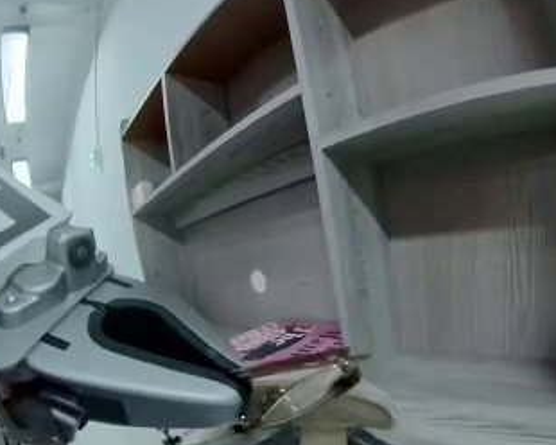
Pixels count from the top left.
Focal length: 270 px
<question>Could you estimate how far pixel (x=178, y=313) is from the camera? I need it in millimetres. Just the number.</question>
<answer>161</answer>
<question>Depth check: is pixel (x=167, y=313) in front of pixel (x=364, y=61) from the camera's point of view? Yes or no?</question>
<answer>yes</answer>
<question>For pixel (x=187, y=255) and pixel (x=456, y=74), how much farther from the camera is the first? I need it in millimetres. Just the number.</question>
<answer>503</answer>
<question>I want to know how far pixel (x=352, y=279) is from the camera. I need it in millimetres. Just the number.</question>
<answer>271</answer>
